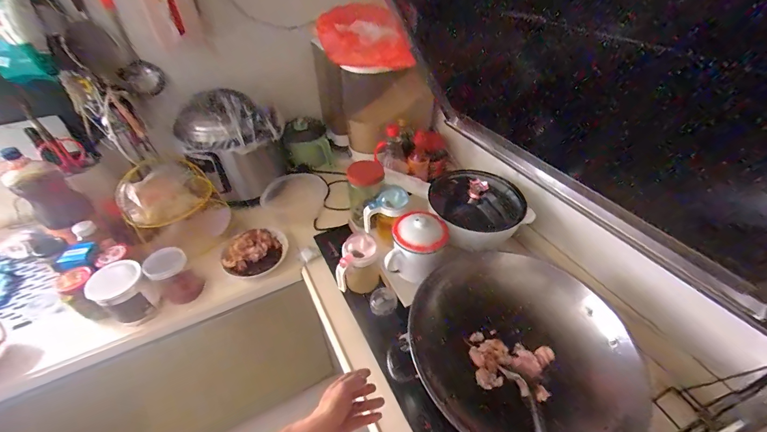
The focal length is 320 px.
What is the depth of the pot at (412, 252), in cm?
72.7
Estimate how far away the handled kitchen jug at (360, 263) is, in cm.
73.8
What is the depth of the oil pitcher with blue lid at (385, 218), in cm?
79.1
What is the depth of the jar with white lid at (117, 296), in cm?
69.3
